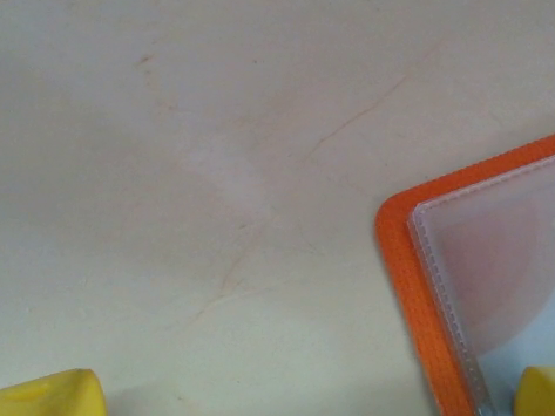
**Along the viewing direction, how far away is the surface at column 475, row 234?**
approximately 9.9 cm

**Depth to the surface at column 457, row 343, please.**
approximately 9.8 cm

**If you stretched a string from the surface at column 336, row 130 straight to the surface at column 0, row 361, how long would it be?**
approximately 9.7 cm

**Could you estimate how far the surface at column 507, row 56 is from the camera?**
approximately 9.9 cm

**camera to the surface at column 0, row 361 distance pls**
approximately 11.3 cm

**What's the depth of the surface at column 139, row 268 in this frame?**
approximately 10.9 cm

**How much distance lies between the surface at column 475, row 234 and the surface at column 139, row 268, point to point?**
approximately 7.7 cm

